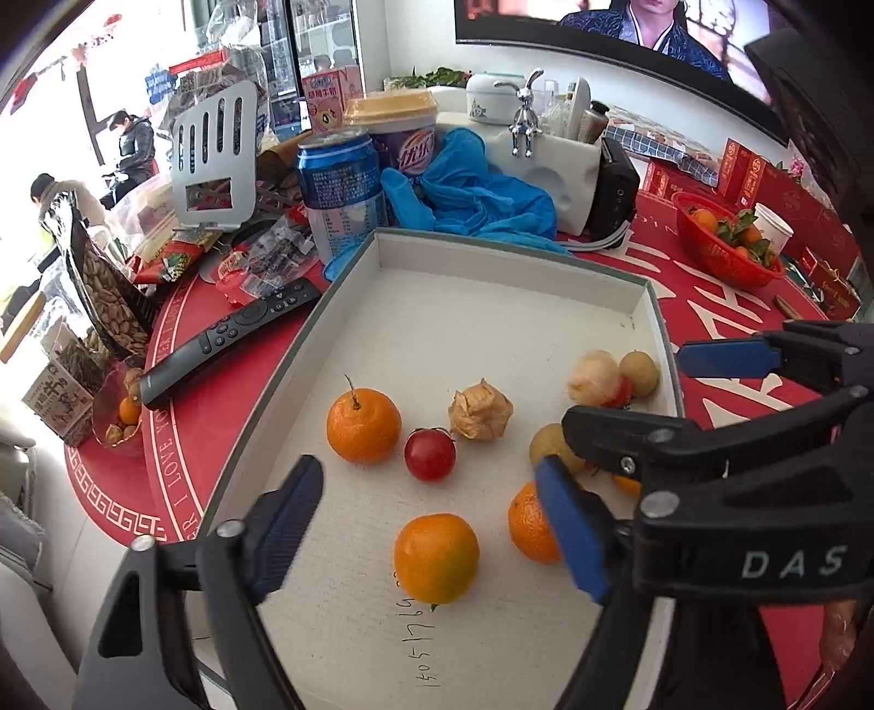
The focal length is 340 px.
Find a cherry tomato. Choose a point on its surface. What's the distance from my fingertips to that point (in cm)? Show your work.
Where the fingertips would meet: pixel (428, 460), depth ≈ 13.1 cm
Cherry tomato: pixel (429, 454), depth ≈ 14.3 cm
Forward = object depth − fingertip depth = 14.3 − 13.1 = 1.2 cm
Right of the fingertips ≈ 0.1 cm
Down from the fingertips ≈ 0.0 cm
Total distance = √(forward² + right² + down²) = √(1.2² + 0.1² + 0.0²) = 1.2 cm
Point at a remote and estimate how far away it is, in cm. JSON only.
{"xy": [229, 339], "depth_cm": 20.5}
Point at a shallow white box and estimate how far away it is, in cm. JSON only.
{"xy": [491, 305], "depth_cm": 22.7}
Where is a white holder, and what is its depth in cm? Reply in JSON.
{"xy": [552, 169], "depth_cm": 24.2}
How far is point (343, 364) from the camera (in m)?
0.201
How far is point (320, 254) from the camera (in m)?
0.254
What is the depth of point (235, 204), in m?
0.226
